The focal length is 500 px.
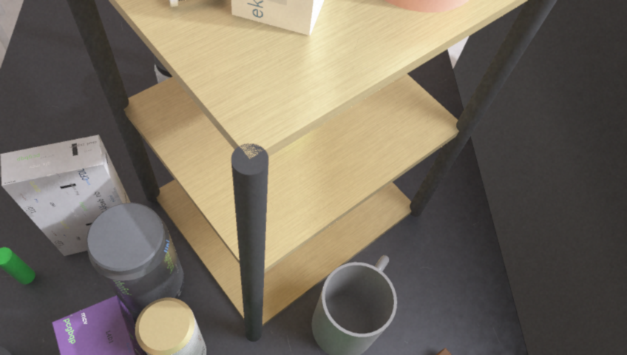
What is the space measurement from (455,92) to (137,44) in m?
0.52

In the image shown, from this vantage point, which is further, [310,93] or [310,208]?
[310,208]

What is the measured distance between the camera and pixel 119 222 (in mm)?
488

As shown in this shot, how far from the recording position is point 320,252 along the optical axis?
63.9 centimetres

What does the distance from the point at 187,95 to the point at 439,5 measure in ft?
0.93

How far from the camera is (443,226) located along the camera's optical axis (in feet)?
2.25

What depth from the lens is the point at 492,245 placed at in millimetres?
679

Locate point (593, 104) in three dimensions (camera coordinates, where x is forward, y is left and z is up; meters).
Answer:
(0.683, -0.383, 0.100)

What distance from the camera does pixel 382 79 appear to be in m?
0.30

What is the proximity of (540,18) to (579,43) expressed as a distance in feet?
1.27

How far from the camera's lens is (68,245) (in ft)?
1.95

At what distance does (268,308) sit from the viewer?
0.60 metres

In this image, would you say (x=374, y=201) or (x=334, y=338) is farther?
(x=374, y=201)

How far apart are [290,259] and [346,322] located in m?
0.10

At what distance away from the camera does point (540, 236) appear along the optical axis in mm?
809

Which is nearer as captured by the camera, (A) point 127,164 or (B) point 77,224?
(B) point 77,224

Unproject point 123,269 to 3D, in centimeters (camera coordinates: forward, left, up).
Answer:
(46.6, 17.7, -8.6)

